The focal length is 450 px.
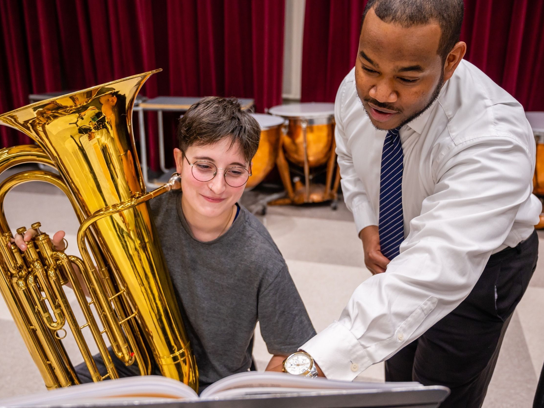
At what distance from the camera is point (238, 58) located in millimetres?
3656

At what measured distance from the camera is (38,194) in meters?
3.73

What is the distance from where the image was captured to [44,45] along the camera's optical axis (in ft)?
13.0

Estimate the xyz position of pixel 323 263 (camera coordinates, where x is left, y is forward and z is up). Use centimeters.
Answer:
(-30, 266, -35)

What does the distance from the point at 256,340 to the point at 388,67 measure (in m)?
1.55

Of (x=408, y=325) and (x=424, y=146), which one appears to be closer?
(x=408, y=325)

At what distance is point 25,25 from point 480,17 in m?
3.79

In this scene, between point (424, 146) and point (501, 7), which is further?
point (501, 7)

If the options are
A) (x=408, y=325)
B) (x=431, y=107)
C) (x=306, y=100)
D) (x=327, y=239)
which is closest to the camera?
(x=408, y=325)

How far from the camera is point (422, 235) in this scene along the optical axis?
902 mm

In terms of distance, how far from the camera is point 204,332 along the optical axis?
112cm

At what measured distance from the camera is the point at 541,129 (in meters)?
2.71

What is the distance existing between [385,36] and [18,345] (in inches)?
77.7

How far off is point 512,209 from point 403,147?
12.6 inches

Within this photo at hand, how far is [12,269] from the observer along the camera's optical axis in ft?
3.09

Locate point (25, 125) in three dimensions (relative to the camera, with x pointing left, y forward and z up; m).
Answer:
(0.46, 0.85, 0.15)

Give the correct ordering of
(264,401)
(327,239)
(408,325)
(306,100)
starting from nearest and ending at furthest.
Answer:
(264,401) → (408,325) → (327,239) → (306,100)

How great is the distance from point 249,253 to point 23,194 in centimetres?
330

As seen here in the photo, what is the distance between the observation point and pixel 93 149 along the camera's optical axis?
897mm

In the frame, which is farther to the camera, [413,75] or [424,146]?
[424,146]

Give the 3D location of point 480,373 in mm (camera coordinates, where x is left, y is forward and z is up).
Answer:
(-577, 1242, -470)

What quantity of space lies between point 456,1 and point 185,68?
3175 mm

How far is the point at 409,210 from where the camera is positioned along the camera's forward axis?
1204 millimetres
